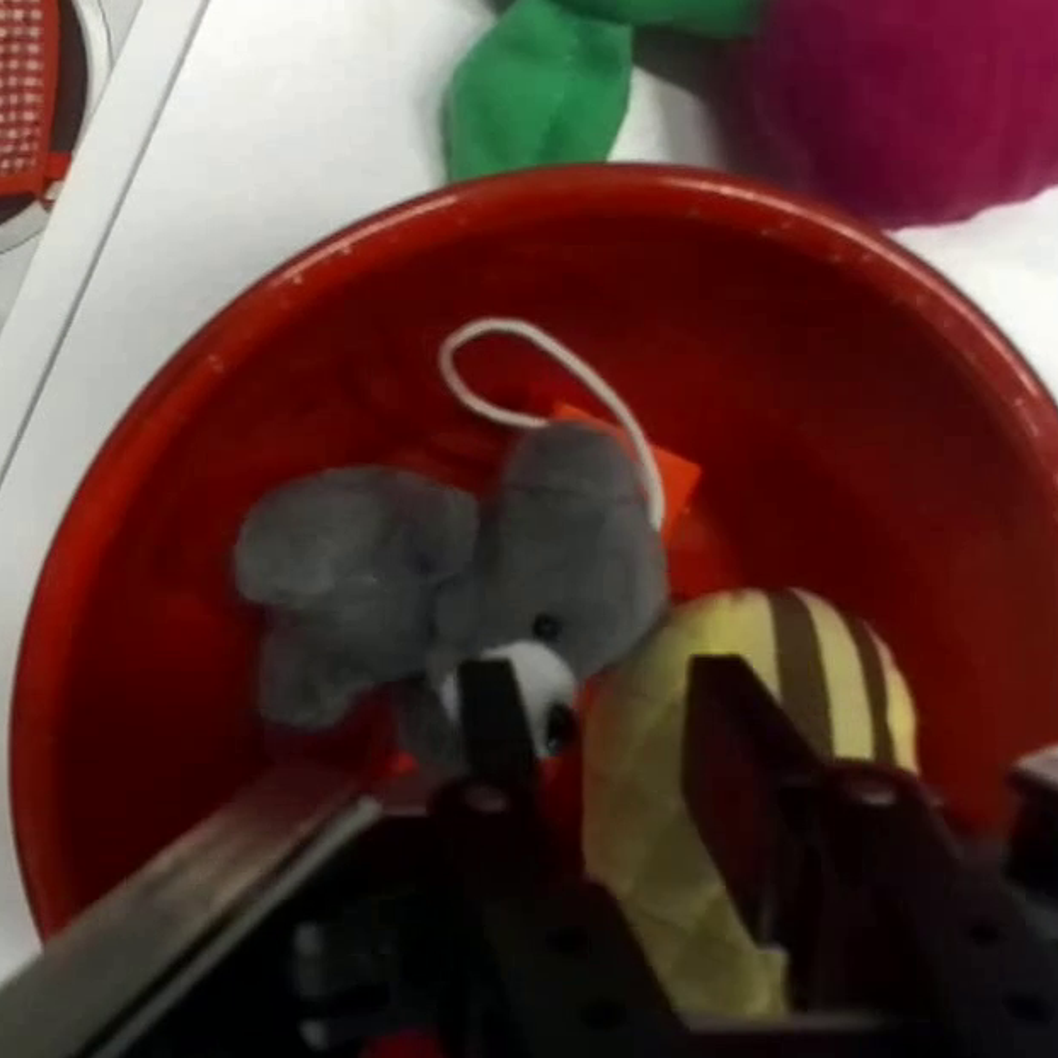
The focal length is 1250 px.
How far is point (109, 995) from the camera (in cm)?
9.6
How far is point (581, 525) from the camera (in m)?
0.169
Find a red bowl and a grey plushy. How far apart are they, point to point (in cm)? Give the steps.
Red bowl: pixel (811, 368), depth ≈ 18.4 cm
Grey plushy: pixel (394, 590), depth ≈ 17.5 cm
Offset across the image ≈ 7.0 cm
Depth offset = 18.4 - 17.5 = 0.9 cm
Distance = √(offset across the image² + depth offset²) = √(7.0² + 0.9²) = 7.1 cm
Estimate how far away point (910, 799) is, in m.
0.127
